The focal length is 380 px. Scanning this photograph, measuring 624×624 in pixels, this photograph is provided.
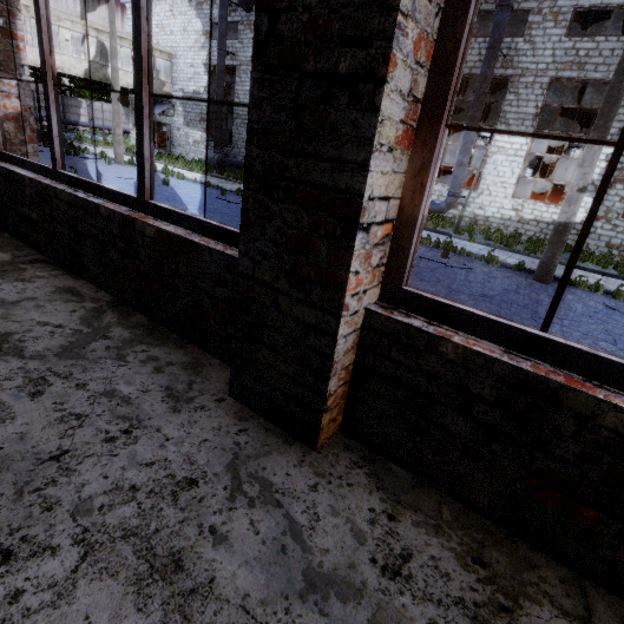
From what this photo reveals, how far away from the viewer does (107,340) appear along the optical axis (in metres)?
2.43

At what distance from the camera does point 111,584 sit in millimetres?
1185

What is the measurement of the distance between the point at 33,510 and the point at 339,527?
1087 mm

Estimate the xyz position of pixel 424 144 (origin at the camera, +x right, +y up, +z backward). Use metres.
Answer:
(0.44, 0.66, -1.46)

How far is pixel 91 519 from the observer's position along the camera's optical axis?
1.36m

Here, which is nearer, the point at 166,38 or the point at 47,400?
the point at 47,400

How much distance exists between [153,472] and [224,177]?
2302 centimetres

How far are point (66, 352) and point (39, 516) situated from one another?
44.6 inches

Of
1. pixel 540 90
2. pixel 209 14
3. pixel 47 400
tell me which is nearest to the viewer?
pixel 47 400

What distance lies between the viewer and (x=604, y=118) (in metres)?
8.85

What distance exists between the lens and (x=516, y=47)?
16399 mm

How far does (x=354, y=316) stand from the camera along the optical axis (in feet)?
5.27

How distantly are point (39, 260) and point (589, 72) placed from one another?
20570mm

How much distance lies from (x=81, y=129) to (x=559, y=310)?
183 ft

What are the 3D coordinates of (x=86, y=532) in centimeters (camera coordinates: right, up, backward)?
(-76, -75, -132)

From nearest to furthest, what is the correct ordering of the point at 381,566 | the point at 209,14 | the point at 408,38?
1. the point at 408,38
2. the point at 381,566
3. the point at 209,14

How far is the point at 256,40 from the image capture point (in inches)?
56.2

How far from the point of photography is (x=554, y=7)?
1529 cm

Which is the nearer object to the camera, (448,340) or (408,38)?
(408,38)

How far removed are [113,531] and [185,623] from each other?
0.41 metres

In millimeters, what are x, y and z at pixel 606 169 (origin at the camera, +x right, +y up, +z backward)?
(12617, 6112, -15588)

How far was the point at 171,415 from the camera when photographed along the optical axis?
189cm

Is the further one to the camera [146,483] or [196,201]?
[196,201]
